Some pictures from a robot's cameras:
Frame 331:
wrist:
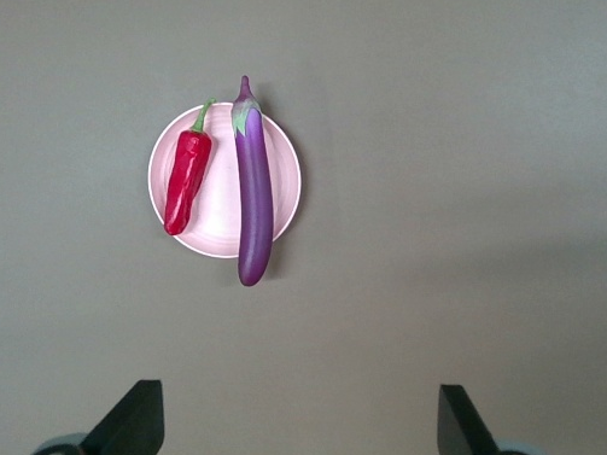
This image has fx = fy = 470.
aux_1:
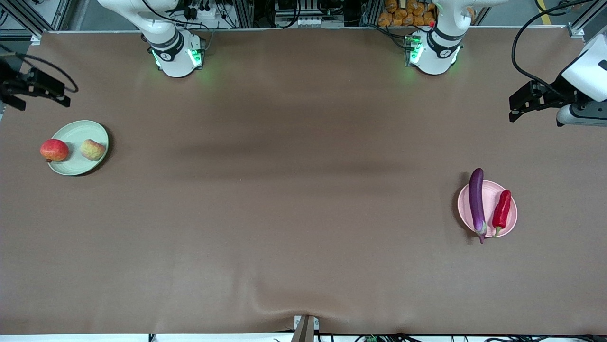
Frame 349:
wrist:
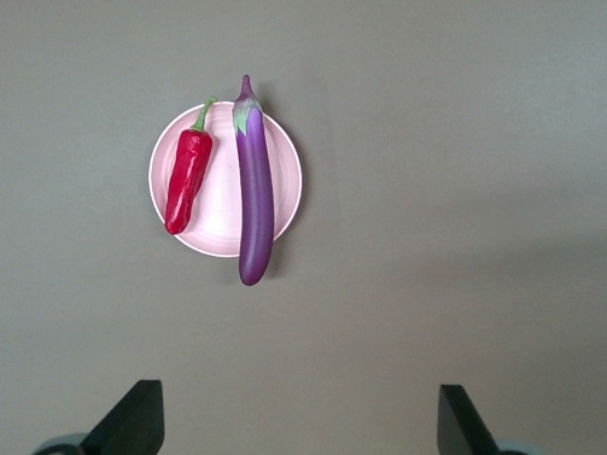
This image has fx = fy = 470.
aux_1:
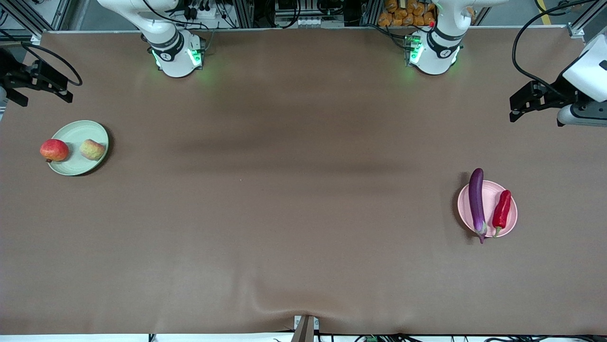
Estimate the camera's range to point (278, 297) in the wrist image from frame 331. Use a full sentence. Relative to the camera, point (278, 297) in the wrist image from frame 331 sits at a depth of 64.2 centimeters.
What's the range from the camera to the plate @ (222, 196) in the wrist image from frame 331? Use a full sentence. The estimated depth of the plate @ (222, 196) in the wrist image from frame 331 from the camera is 62.7 centimeters.
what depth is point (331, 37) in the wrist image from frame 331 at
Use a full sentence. The picture puts point (331, 37) in the wrist image from frame 331 at a depth of 59.2 centimeters.
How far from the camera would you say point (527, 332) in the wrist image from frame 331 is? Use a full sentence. The camera is separated from point (527, 332) in the wrist image from frame 331 by 61.5 centimeters.
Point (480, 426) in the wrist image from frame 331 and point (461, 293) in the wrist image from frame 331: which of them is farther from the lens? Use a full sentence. When point (480, 426) in the wrist image from frame 331 and point (461, 293) in the wrist image from frame 331 are compared by camera distance, the farther is point (461, 293) in the wrist image from frame 331.
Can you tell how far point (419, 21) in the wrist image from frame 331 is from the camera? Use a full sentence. The range from the camera to point (419, 21) in the wrist image from frame 331 is 57.9 centimeters.
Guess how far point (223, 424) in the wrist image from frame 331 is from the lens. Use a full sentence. Point (223, 424) in the wrist image from frame 331 sits 67.4 centimeters from the camera.
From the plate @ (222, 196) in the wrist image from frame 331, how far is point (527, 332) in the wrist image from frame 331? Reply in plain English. Straight-line distance, the plate @ (222, 196) in the wrist image from frame 331 to point (527, 332) in the wrist image from frame 331: 45.1 centimeters.
